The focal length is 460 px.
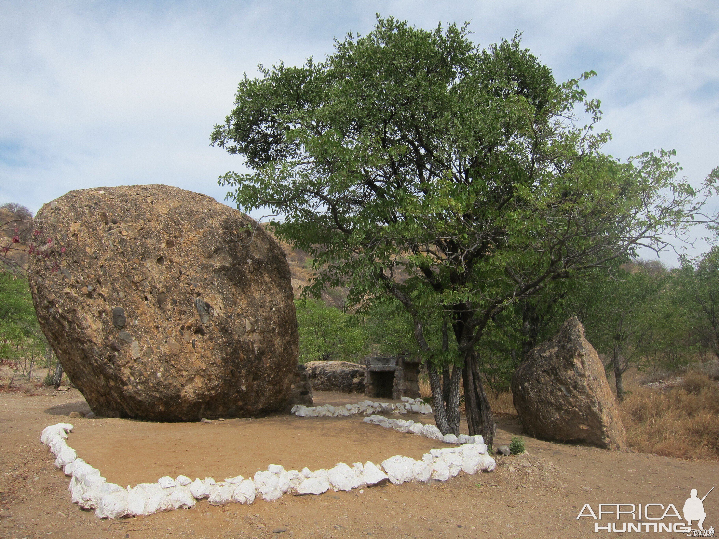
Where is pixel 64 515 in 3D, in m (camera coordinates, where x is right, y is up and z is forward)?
(-2.93, -2.45, 4.60)

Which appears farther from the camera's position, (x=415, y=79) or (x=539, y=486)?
(x=415, y=79)

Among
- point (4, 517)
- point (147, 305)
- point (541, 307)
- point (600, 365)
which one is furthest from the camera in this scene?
point (541, 307)

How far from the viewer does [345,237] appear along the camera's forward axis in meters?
8.82

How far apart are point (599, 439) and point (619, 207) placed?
219 inches

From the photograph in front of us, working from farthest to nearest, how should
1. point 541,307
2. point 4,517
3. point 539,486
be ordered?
point 541,307 → point 539,486 → point 4,517

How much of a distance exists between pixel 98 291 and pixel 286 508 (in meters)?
5.16

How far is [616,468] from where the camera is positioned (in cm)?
805

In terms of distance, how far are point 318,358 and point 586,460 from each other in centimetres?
1358

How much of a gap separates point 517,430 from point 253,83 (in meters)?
10.3

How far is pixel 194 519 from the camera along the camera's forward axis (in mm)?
4641

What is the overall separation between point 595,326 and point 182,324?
1216 cm

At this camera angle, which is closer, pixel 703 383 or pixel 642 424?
pixel 642 424

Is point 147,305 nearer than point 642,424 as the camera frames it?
Yes

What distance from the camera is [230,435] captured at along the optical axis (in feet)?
23.8

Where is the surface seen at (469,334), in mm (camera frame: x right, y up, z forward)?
(2044, -1211, 8578)

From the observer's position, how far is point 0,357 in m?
11.6

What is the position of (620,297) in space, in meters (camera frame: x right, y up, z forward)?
(8.28, -0.89, 14.65)

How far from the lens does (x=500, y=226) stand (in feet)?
25.0

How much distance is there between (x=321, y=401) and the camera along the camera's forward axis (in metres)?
13.2

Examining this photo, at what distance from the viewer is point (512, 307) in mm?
8820

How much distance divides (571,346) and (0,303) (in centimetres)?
1662

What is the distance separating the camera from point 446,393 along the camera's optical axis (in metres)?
9.03
